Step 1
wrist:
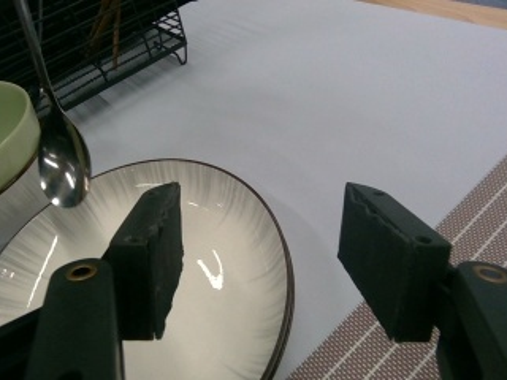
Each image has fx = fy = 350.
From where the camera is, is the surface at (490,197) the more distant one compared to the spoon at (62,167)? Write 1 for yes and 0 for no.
1
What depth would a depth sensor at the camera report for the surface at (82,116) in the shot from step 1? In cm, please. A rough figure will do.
37
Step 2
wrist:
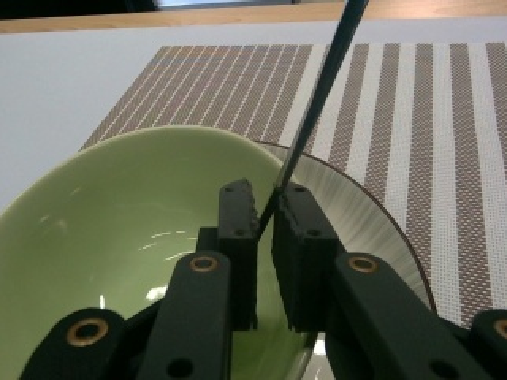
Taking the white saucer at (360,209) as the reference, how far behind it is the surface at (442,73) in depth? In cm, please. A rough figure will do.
9
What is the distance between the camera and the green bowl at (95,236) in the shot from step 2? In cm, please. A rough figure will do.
16
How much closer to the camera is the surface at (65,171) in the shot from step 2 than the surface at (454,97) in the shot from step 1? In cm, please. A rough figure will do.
16
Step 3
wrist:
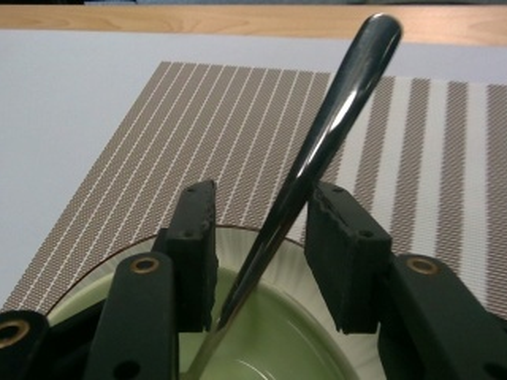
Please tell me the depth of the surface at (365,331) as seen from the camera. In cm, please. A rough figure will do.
8
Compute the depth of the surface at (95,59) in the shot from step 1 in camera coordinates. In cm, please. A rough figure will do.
33
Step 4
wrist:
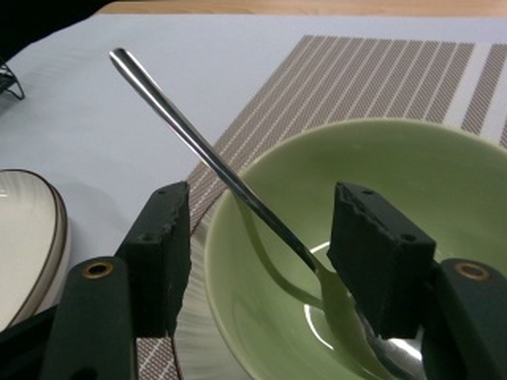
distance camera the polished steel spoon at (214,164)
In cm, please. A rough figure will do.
15
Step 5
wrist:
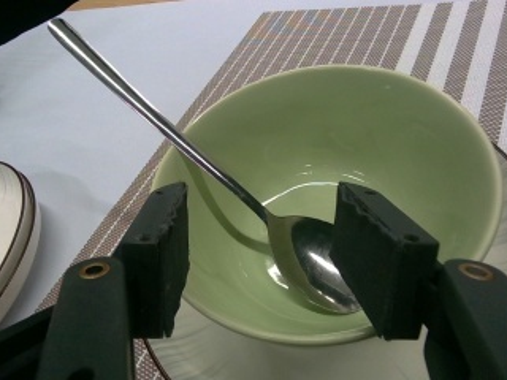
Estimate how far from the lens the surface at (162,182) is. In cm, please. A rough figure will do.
15
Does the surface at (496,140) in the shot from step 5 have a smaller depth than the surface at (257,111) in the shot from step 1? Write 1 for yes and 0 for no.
1
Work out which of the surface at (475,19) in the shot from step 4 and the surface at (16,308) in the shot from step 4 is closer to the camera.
surface at (16,308) in the shot from step 4
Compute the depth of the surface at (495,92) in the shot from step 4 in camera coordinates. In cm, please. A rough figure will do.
25
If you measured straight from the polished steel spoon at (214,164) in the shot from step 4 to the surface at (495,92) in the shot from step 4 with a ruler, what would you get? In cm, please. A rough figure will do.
22
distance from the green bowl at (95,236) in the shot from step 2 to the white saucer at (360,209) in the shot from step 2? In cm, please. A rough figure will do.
12
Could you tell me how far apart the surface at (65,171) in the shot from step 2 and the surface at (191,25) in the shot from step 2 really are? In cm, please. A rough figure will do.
28
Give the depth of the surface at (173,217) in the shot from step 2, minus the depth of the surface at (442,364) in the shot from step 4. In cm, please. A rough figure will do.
10
